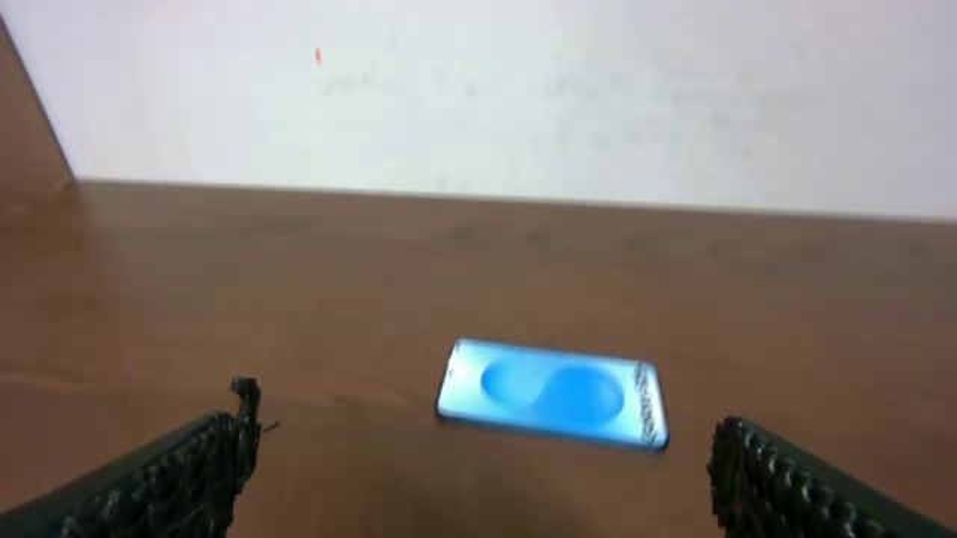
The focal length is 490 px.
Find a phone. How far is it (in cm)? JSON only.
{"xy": [576, 395], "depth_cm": 34.9}
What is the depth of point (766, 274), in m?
0.506
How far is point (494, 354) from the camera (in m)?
0.380
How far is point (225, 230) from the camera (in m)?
0.539
